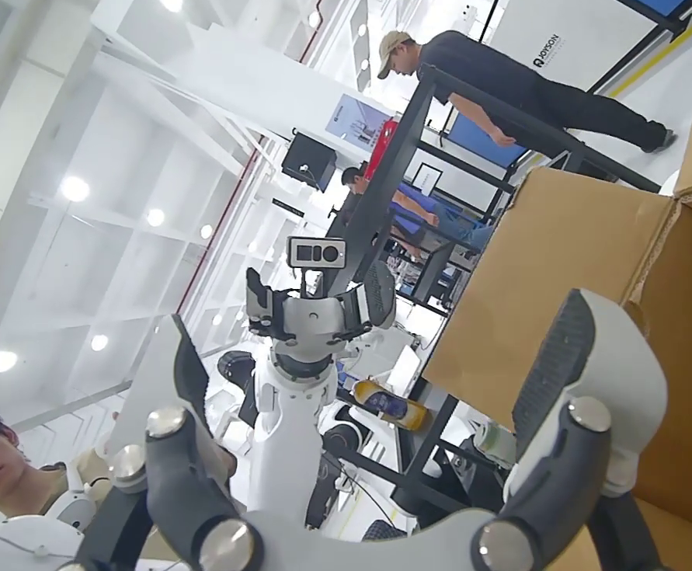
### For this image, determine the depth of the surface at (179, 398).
Around 3.6 inches

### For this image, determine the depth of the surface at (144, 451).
Around 3.2 inches

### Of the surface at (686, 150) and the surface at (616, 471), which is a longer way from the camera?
The surface at (686, 150)

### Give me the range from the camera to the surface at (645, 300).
Around 10.6 inches

